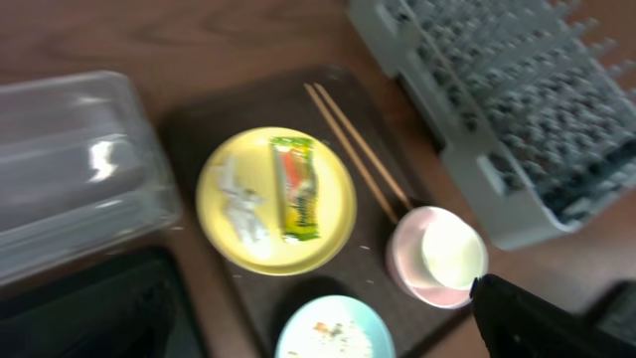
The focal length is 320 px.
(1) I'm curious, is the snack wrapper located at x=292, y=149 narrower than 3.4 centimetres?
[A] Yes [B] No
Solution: B
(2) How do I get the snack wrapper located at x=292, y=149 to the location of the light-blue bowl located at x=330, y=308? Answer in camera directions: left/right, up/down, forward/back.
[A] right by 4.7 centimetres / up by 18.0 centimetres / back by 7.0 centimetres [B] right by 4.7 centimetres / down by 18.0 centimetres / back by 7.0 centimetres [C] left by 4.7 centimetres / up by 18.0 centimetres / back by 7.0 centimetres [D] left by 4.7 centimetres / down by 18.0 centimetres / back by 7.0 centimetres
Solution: B
